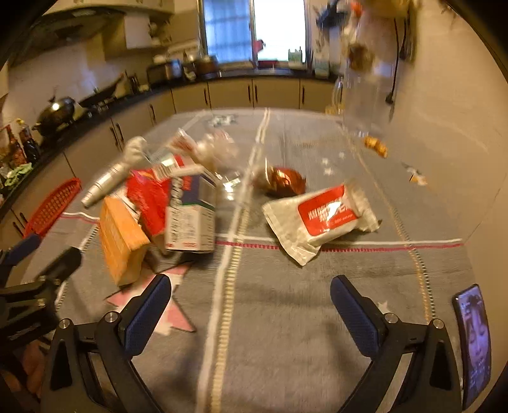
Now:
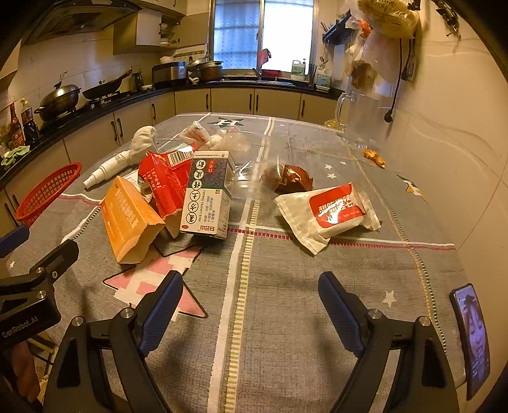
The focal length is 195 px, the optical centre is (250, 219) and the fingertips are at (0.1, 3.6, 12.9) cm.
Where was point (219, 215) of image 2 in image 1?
[200, 231]
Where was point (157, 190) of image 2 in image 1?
[144, 209]
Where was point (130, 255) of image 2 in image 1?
[126, 274]
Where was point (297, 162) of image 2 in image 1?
[291, 159]
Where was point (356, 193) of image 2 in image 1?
[349, 195]
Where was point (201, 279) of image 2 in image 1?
[190, 295]
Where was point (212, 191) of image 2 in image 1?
[191, 208]
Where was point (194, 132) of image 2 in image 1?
[180, 142]
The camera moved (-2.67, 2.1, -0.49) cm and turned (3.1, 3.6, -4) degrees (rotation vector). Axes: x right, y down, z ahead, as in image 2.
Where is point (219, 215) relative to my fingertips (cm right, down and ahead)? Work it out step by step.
In image 1: (200, 231)
Lens distortion: small
Without the rotation = (200, 231) rotated by (-3.1, -3.6, 4) degrees = (185, 238)
Shift in x = 185 − 219 = -34 px
Pixels from centre = 185 − 250 = -65 px
Depth = (focal length × move right − pixels from centre × move ahead) ÷ shift = (195 × (-2.67) − (-65) × (-0.49)) ÷ (-34) = (-520.65 − 31.85) ÷ (-34) = -552.5 ÷ (-34) = 16.2 cm
Right of the camera = (x − centre x) × depth ÷ focal length = (219 − 250) × 16.2 ÷ 195 = -2.6 cm
Down from the camera = (y − centre y) × depth ÷ focal length = (215 − 219) × 16.2 ÷ 195 = -0.3 cm
Offset = (right, down, depth) − fingertips = (-2.6, -0.3, 16.2) − (0.1, 3.6, 12.9) = (-2.7, -3.9, 3.3) cm
Between the fingers? no
